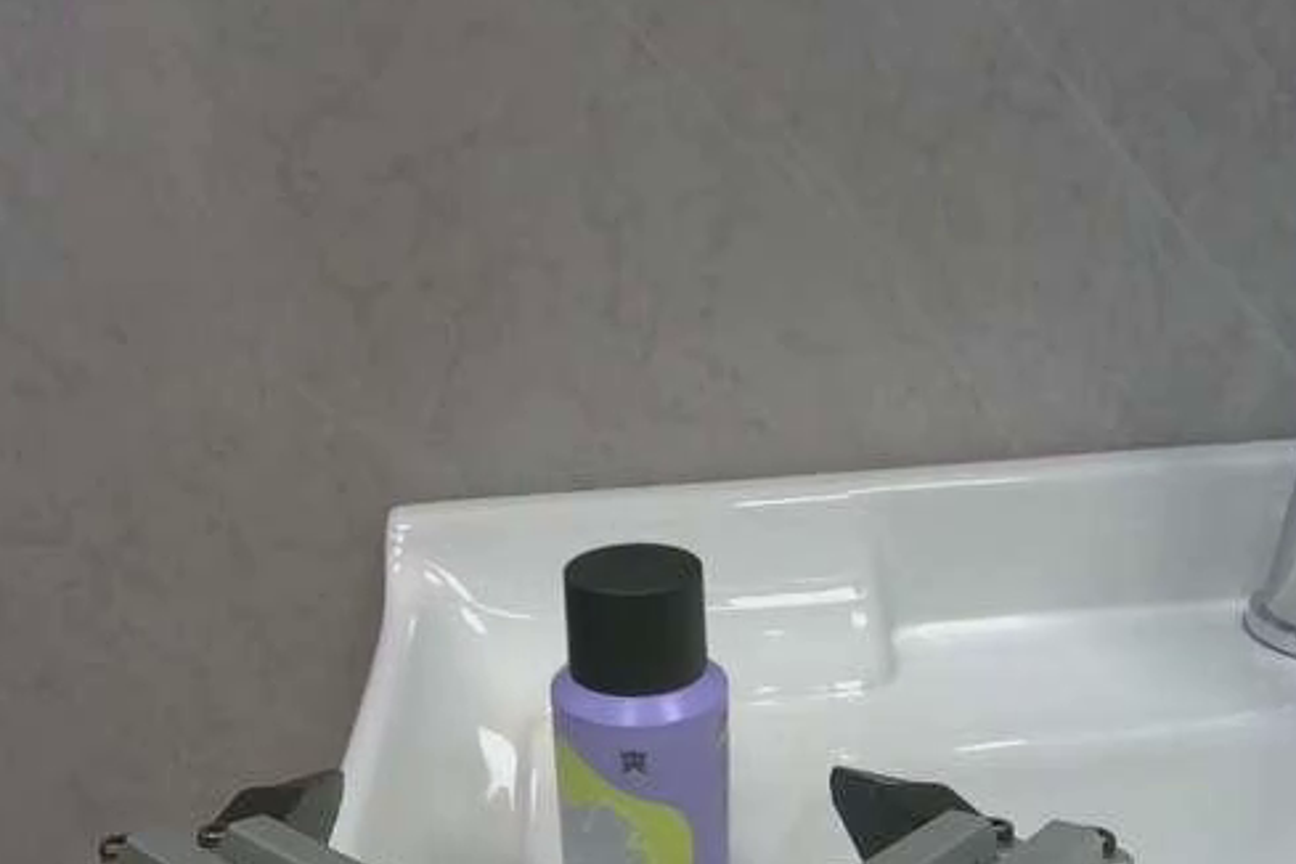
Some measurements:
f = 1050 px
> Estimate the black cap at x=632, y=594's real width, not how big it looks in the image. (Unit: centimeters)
around 3.1 cm
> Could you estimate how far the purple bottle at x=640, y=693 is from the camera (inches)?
around 9.5 in
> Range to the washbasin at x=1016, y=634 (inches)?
around 18.2 in
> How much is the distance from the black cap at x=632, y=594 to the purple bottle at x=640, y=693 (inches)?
around 0.9 in
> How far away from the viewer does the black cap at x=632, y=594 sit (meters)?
around 0.237 m
